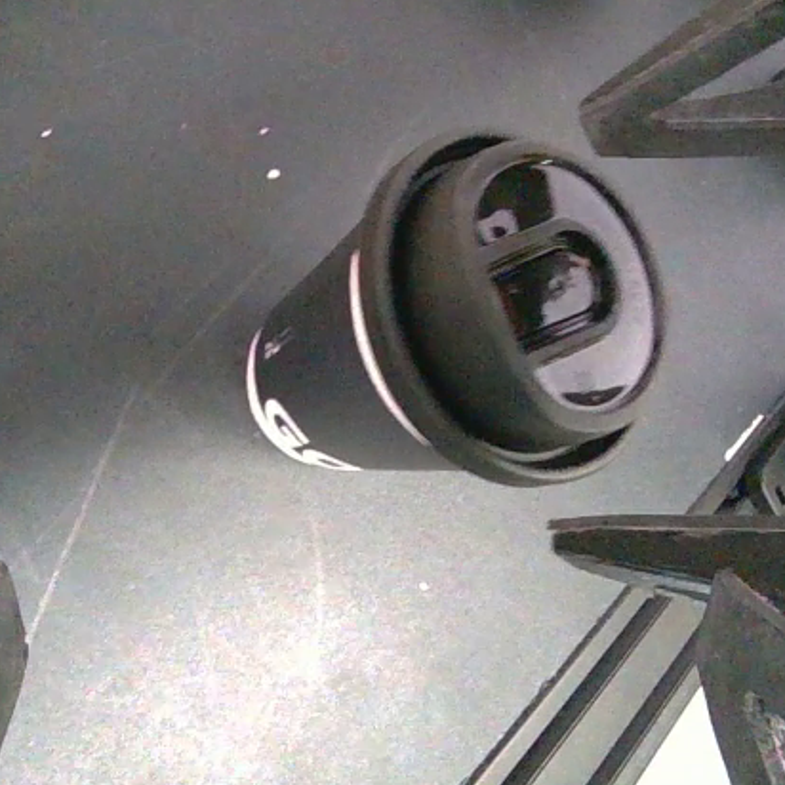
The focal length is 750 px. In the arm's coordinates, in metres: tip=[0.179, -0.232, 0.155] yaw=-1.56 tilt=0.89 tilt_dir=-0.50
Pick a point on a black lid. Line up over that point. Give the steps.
Black lid: at (528, 277)
Spot straight below the gripper: (105, 596)
Gap right in the picture ≈ 0.060 m
Gap up in the picture ≈ 0.070 m
Picture right, in the arm's axes = (cos(yaw), sin(yaw)) = (cos(-1.56), sin(-1.56)) = (0.011, -1.000)
Picture up, in the arm's axes = (-sin(yaw), cos(yaw)) = (1.000, 0.011)
Move = gap right · picture right + gap up · picture up = 0.060 · (0.011, -1.000) + 0.070 · (1.000, 0.011) = (0.071, -0.059) m
New position = tip + move = (0.179, -0.232) + (0.071, -0.059) = (0.250, -0.291) m
Distance to move = √(0.071² + (-0.059)²) = 0.092 m
Already lined up (within 0.02 m)? 0.092 ≥ 0.02, so no
